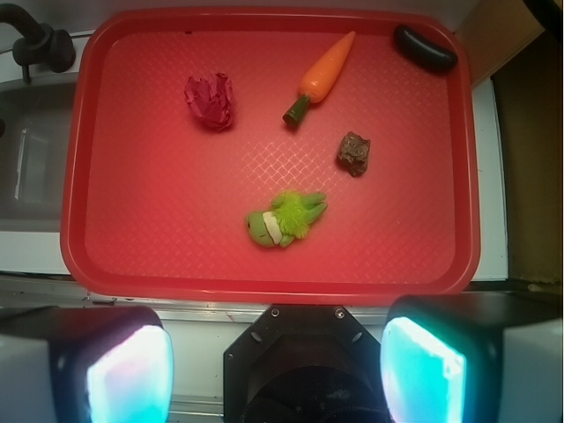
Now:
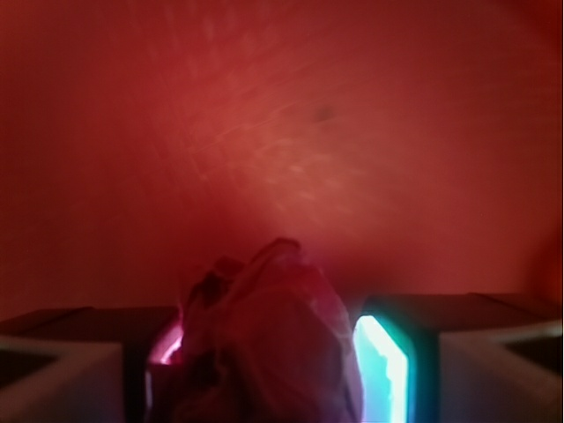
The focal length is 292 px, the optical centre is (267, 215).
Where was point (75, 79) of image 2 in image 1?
[137, 91]
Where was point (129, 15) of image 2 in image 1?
[146, 71]
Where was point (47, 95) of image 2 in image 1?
[130, 98]
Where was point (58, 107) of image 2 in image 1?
[134, 100]
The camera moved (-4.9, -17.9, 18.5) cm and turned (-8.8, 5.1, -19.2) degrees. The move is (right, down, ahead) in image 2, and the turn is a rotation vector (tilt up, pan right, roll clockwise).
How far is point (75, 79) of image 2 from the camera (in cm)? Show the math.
In image 1: (137, 91)
Lens distortion: too large to triangulate
Estimated depth ≈ 8.2 cm
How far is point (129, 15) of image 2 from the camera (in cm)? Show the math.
In image 1: (146, 71)
Lens distortion: too large to triangulate
Estimated depth ≈ 8.1 cm
